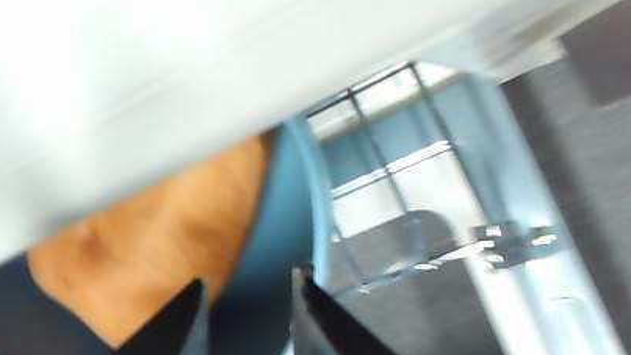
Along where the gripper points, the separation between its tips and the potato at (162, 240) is 41 mm.
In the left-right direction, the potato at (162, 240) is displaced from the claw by 24 mm left.
